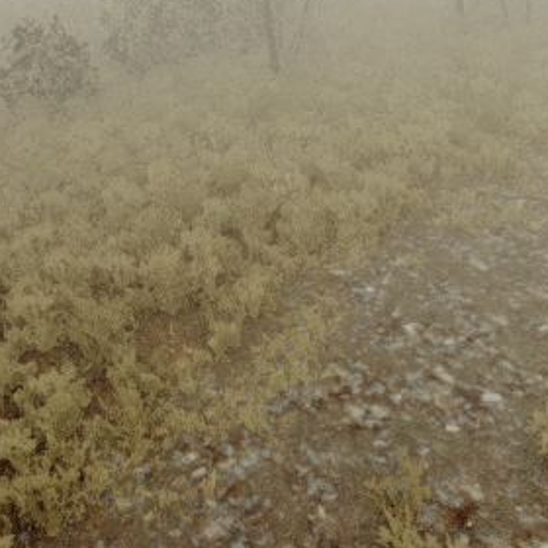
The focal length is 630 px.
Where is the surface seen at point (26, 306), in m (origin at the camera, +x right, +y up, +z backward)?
(-2.76, -0.36, -6.72)

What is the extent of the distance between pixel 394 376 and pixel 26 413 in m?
3.33

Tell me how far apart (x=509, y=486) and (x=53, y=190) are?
666cm

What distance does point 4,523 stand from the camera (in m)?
4.75

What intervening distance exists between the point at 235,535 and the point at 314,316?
245 centimetres

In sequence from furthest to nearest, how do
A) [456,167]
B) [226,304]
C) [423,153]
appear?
[423,153]
[456,167]
[226,304]

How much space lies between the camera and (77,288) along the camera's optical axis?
726cm

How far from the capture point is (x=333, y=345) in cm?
657

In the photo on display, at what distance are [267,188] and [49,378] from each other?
452 cm

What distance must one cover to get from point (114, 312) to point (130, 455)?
166cm

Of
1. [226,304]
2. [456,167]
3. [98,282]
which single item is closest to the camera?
[226,304]

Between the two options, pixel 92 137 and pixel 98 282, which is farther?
pixel 92 137

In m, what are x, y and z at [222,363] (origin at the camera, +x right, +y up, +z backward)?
(-0.56, -0.84, -6.43)

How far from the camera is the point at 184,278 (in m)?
7.43

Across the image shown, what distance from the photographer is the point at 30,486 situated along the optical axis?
15.0ft

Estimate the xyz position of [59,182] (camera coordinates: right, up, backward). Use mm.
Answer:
(-3700, 1559, -10231)

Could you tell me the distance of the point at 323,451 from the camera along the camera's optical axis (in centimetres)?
549

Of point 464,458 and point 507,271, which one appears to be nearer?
point 464,458

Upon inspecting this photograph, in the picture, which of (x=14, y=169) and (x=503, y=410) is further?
(x=14, y=169)

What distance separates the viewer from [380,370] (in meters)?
6.25

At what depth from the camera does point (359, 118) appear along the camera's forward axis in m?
10.7

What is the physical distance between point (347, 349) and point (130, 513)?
258cm

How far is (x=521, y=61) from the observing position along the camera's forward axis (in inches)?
523
